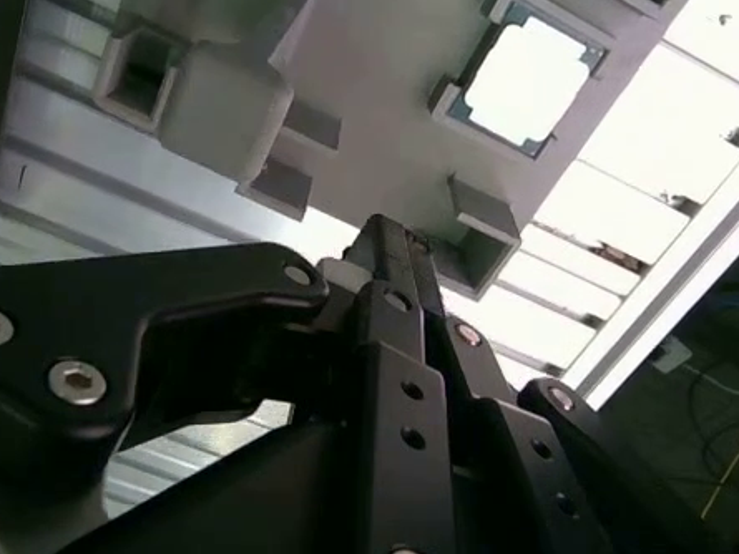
(1) How far off is the lid near (x=533, y=82) from whoever took this picture? Roughly is fine. Don't use digits.
Solution: twenty-nine centimetres
(2) Depth of point (x=693, y=42) from the viewer? Roughly is fine. Don't use digits.
Solution: thirty centimetres
(3) Estimate the real-world distance between point (x=372, y=191) and the lid near (x=533, y=82). Roughly is fine. Don't use digits.
Solution: nine centimetres
(4) is point (x=411, y=428) more distant from the lens than point (x=83, y=22)
Solution: no
(5) Point (x=372, y=191) — depth? Roughly is fine. Don't use digits.
Solution: thirty-three centimetres
(6) Please report the distance between the lens and point (x=394, y=244). Roughly is fine. Don't use digits.
Solution: fifteen centimetres
(7) Would you say point (x=105, y=324) lies more than 4.6 centimetres from where the camera is?
Solution: yes
(8) Estimate depth: point (x=173, y=365). Roughly is fine. Don't use digits.
Solution: ten centimetres
